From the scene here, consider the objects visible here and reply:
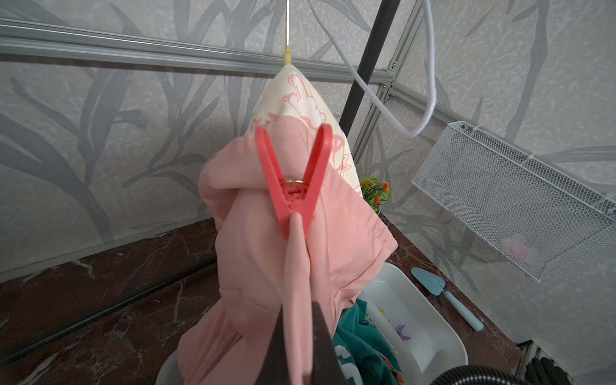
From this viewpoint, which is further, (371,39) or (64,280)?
(64,280)

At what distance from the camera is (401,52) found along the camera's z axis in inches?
26.46

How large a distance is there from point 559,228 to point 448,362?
1.203 feet

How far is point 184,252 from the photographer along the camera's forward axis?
0.519 meters

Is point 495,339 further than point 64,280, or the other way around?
point 495,339

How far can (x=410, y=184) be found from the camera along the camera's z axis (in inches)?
30.32

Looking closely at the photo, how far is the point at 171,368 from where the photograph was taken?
0.972ft

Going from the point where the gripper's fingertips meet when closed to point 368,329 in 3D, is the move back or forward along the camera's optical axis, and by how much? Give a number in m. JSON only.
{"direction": "forward", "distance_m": 0.298}

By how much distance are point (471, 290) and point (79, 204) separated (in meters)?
1.042

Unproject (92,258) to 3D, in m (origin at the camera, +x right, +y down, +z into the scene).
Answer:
(-0.457, 0.133, 0.460)

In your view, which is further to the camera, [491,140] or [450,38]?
[450,38]

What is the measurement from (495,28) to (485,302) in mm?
706

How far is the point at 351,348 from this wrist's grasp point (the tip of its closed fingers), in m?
0.331

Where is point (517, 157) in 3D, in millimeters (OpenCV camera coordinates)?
(500, -76, 512)

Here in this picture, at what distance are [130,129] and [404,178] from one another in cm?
78.4

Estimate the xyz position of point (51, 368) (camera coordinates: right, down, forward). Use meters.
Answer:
(-0.400, 0.260, 0.338)

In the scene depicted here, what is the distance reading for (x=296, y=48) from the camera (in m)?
0.496

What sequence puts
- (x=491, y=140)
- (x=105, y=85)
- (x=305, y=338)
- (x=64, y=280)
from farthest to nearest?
(x=491, y=140)
(x=64, y=280)
(x=105, y=85)
(x=305, y=338)

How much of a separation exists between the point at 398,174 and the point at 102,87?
809 mm

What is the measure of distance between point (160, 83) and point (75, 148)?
0.583 feet

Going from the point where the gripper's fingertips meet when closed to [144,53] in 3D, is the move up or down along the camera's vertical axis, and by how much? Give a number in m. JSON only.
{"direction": "up", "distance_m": 0.246}

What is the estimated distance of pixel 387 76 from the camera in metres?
0.697

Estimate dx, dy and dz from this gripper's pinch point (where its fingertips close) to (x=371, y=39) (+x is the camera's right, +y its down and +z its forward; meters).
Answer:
(0.089, -0.247, 0.203)

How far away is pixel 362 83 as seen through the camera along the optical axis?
11.91 inches

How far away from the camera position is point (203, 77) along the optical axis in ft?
1.393

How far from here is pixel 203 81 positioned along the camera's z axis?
1.403 ft

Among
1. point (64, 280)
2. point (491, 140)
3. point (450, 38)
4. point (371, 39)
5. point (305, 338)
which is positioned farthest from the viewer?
point (450, 38)
